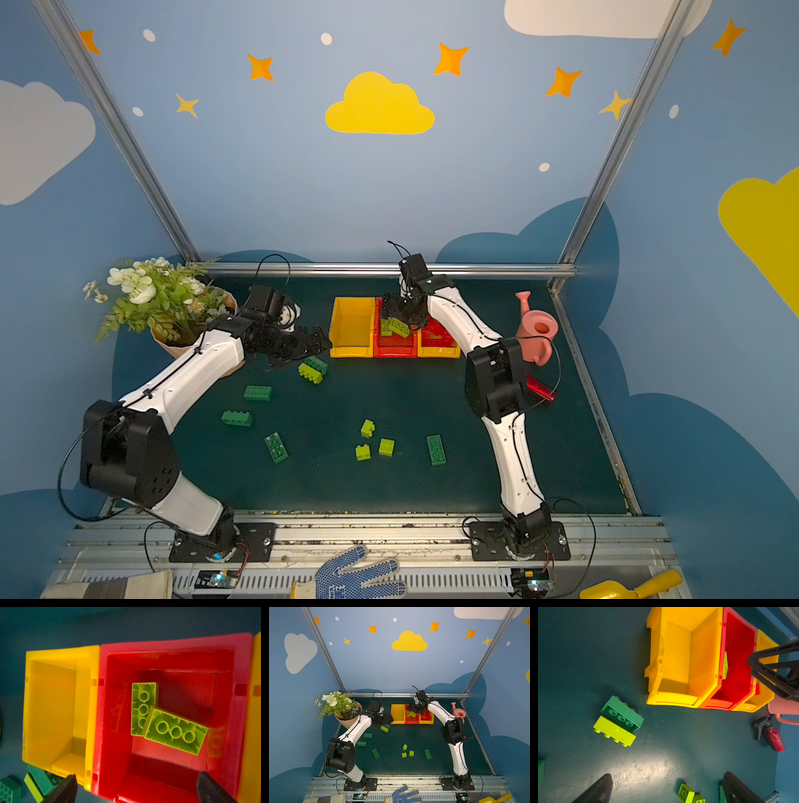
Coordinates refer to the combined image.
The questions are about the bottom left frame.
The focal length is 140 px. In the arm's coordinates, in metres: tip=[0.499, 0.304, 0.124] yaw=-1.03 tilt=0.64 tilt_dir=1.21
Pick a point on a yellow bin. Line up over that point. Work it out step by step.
Yellow bin: pixel (259, 738)
Going straight down, the gripper lands at: (161, 744)
Gap right in the picture ≈ 0.078 m
Gap up in the picture ≈ 0.029 m
Picture right, in the arm's axes = (cos(yaw), sin(yaw)) = (cos(-1.03), sin(-1.03)) = (0.515, -0.857)
Picture up, in the arm's axes = (-sin(yaw), cos(yaw)) = (0.857, 0.515)
Move = gap right × picture right + gap up × picture up = 0.078 × (0.515, -0.857) + 0.029 × (0.857, 0.515) = (0.065, -0.052) m
Goal = tip + move = (0.499, 0.304) + (0.065, -0.052) = (0.564, 0.252) m
Length of the move = √(0.065² + (-0.052)²) = 0.083 m
Lined up to begin with (within 0.02 m)? 0.083 ≥ 0.02, so no
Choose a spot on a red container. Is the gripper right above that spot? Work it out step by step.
Red container: pixel (168, 643)
Going straight down, the gripper lands at: (161, 744)
Gap right in the picture ≈ 0.023 m
Gap up in the picture ≈ 0.096 m
Picture right, in the arm's axes = (cos(yaw), sin(yaw)) = (cos(-1.03), sin(-1.03)) = (0.515, -0.857)
Picture up, in the arm's axes = (-sin(yaw), cos(yaw)) = (0.857, 0.515)
Move = gap right × picture right + gap up × picture up = 0.023 × (0.515, -0.857) + 0.096 × (0.857, 0.515) = (0.094, 0.030) m
Goal = tip + move = (0.499, 0.304) + (0.094, 0.030) = (0.593, 0.334) m
Length of the move = √(0.094² + 0.030²) = 0.099 m
Lined up (within 0.02 m)? 0.099 ≥ 0.02, so no
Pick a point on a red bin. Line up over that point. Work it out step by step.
Red bin: pixel (117, 738)
Going straight down, the gripper lands at: (161, 744)
Gap right in the picture ≈ -0.041 m
Gap up in the picture ≈ 0.014 m
Picture right, in the arm's axes = (cos(yaw), sin(yaw)) = (cos(-1.03), sin(-1.03)) = (0.515, -0.857)
Picture up, in the arm's axes = (-sin(yaw), cos(yaw)) = (0.857, 0.515)
Move = gap right × picture right + gap up × picture up = -0.041 × (0.515, -0.857) + 0.014 × (0.857, 0.515) = (-0.009, 0.042) m
Goal = tip + move = (0.499, 0.304) + (-0.009, 0.042) = (0.490, 0.346) m
Length of the move = √((-0.009)² + 0.042²) = 0.043 m
Lined up to begin with (within 0.02 m)? 0.043 ≥ 0.02, so no
